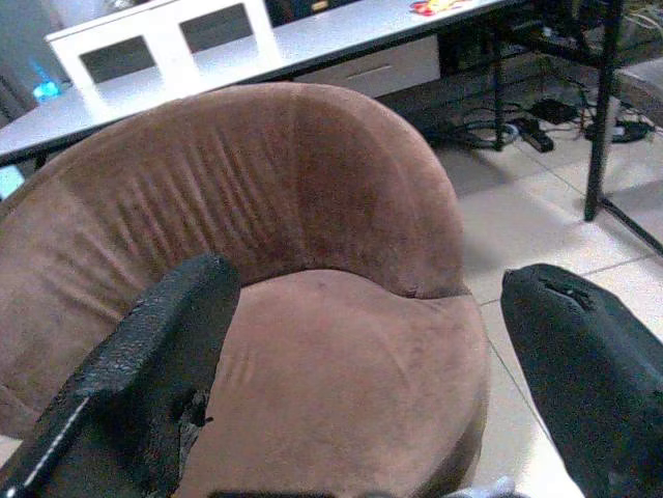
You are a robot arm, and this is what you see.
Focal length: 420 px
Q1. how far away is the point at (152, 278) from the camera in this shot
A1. It's roughly 81.1 centimetres from the lens.

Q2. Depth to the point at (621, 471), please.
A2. 6.7 centimetres, roughly.

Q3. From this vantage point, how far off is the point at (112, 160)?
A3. 78.2 centimetres from the camera.

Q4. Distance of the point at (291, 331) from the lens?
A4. Maybe 70.9 centimetres.

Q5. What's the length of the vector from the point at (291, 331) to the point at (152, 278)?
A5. Around 30.7 centimetres.

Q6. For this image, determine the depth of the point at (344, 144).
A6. I'd estimate 71.1 centimetres.

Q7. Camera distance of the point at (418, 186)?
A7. Roughly 63.9 centimetres.

